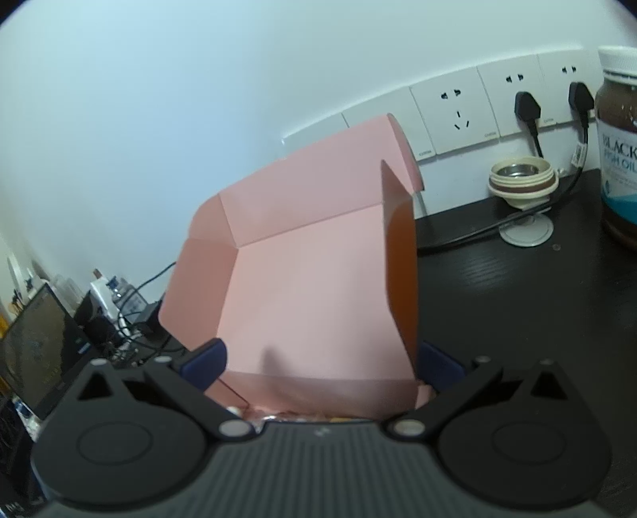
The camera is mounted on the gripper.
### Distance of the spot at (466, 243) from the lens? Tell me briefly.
Its depth is about 10.7 inches.

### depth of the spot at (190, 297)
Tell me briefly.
The spot at (190, 297) sits about 8.4 inches away.

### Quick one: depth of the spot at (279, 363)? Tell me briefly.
6.9 inches.

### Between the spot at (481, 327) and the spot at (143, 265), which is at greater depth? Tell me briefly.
The spot at (143, 265) is farther.

